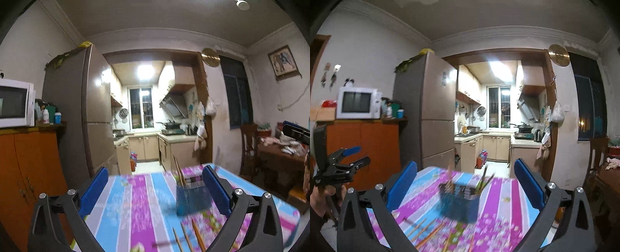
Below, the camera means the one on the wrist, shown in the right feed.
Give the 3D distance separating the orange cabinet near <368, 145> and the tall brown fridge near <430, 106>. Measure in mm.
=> 671
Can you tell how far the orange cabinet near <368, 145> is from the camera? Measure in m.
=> 0.712
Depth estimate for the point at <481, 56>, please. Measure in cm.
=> 150.7
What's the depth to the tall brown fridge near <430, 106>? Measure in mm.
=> 1076
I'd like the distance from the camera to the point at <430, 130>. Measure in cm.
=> 109.9
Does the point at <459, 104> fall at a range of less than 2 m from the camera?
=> No
